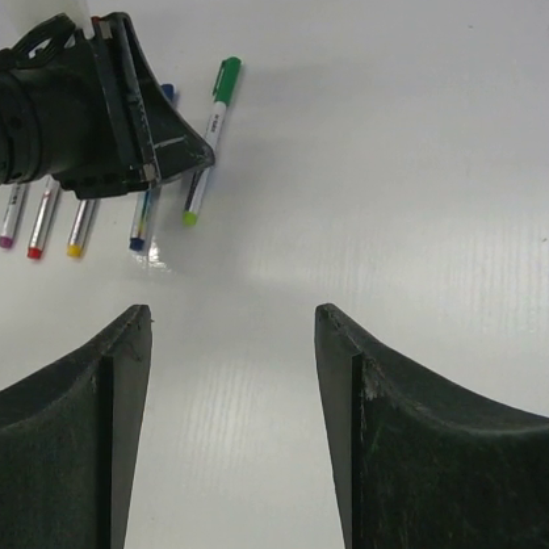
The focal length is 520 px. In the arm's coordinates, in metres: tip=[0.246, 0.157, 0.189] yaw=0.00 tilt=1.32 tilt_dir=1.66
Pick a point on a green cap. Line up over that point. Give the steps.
Green cap: pixel (229, 75)
Going straight down, the gripper lands at: (339, 400)
Gap right in the picture: about -0.061 m
Gap up in the picture: about 0.249 m
Picture right, in the arm's axes = (cos(yaw), sin(yaw)) = (cos(0.00), sin(0.00)) = (1.000, 0.000)
Picture up, in the arm's axes = (-sin(yaw), cos(yaw)) = (0.000, 1.000)
Move = gap right * picture right + gap up * picture up = -0.061 * (1.000, 0.000) + 0.249 * (0.000, 1.000) = (-0.061, 0.249) m
New position = tip + move = (0.246, 0.157) + (-0.061, 0.249) = (0.185, 0.406) m
Length of the move = sqrt((-0.061)^2 + 0.249^2) = 0.256 m
Lined up before the move (within 0.02 m)? 0.256 >= 0.02, so no
